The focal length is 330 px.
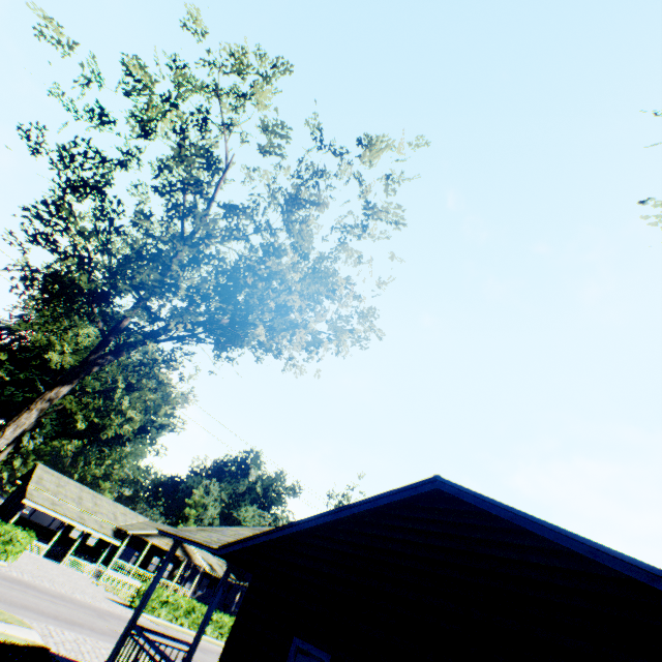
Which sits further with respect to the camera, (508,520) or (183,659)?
(183,659)

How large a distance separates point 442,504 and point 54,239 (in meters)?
12.5

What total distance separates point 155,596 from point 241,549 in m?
28.2

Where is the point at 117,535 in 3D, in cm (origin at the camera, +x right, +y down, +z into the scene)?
(-2331, 2230, 3612)

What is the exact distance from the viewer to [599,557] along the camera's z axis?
443cm

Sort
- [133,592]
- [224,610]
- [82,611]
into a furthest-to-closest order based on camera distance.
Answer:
[224,610], [133,592], [82,611]

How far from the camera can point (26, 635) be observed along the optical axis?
12383mm

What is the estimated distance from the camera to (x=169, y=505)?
230 feet

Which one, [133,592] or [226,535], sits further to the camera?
[133,592]

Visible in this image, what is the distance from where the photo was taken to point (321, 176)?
1177 cm

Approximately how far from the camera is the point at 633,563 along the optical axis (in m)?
4.14

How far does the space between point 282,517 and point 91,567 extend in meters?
44.7

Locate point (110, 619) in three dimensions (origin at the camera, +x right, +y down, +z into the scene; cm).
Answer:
(-1376, 1795, 2062)

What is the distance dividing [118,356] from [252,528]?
898 centimetres

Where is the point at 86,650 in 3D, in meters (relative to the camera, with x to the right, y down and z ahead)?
(-10.22, 13.33, 13.83)

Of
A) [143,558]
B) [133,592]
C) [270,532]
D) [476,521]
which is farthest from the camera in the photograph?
[143,558]

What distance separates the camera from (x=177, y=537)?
11.0 meters

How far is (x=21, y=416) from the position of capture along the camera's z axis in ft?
32.0

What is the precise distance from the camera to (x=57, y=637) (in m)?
13.7

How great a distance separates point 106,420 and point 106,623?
1632 centimetres

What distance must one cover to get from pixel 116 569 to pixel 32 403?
1565 inches

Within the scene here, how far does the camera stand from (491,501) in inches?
222

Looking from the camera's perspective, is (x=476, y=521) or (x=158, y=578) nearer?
(x=476, y=521)
